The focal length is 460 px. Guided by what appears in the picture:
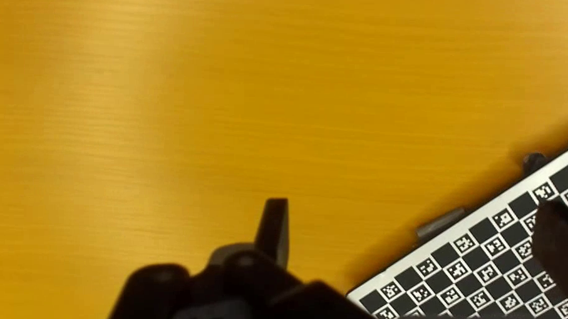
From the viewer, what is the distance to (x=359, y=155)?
0.407 meters

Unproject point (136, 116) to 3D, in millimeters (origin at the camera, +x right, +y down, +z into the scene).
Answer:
(-130, -38, 423)

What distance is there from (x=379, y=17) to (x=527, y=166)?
182mm

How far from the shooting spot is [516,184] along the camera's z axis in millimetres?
375

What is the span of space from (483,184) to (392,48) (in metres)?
0.148

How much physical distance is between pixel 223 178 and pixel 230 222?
45 millimetres

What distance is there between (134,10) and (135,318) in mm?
350

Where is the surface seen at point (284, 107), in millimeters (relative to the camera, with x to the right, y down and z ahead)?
(1, -46, 403)

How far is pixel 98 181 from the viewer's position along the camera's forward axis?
17.55 inches

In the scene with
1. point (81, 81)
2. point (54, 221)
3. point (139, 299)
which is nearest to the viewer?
point (139, 299)

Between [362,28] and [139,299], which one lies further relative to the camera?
[362,28]

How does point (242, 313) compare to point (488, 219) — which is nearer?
point (242, 313)

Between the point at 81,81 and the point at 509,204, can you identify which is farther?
the point at 81,81

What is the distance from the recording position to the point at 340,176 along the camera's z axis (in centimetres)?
41.5

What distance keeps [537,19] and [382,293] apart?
273 millimetres

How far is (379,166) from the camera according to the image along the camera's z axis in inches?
16.05

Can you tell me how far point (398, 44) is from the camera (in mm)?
375

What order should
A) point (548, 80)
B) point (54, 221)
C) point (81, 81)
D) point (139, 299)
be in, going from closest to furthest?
point (139, 299) → point (548, 80) → point (81, 81) → point (54, 221)

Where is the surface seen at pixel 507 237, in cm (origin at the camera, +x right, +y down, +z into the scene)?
(19.8, 6.9, 39.1)

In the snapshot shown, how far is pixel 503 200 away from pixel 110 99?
1.161ft

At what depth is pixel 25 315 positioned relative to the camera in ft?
1.638

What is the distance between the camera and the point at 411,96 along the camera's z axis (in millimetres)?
386

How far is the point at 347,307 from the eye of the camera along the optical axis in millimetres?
91
